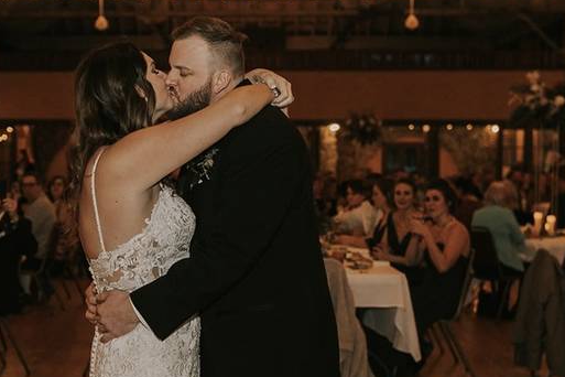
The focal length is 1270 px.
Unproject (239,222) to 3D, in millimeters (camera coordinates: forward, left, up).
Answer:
(2458, 83, -65)

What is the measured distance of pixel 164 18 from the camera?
2604 cm

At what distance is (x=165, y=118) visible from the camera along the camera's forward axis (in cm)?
274

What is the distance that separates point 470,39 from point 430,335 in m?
20.6

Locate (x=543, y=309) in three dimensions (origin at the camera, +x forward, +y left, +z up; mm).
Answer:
(7842, -1584, -734)

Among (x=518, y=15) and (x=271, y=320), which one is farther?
(x=518, y=15)

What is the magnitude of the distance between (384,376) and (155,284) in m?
5.69

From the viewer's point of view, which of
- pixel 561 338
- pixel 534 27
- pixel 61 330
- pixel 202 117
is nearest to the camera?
pixel 202 117

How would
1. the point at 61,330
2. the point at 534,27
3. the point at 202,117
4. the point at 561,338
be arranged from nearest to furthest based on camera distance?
the point at 202,117
the point at 561,338
the point at 61,330
the point at 534,27

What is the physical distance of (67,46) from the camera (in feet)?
96.9

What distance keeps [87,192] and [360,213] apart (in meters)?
9.36

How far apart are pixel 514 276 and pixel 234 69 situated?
8.71 m

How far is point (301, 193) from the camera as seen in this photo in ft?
8.48

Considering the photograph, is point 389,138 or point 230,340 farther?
point 389,138

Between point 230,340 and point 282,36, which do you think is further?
point 282,36

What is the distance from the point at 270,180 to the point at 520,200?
16242 mm

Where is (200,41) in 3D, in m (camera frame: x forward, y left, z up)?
(2.57, 0.16, 0.30)

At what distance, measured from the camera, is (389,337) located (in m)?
7.89

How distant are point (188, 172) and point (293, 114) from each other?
79.2ft

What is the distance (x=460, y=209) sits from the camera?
42.2ft

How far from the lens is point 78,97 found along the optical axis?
263 centimetres

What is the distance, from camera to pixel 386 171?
27616 millimetres

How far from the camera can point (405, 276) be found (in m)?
8.22
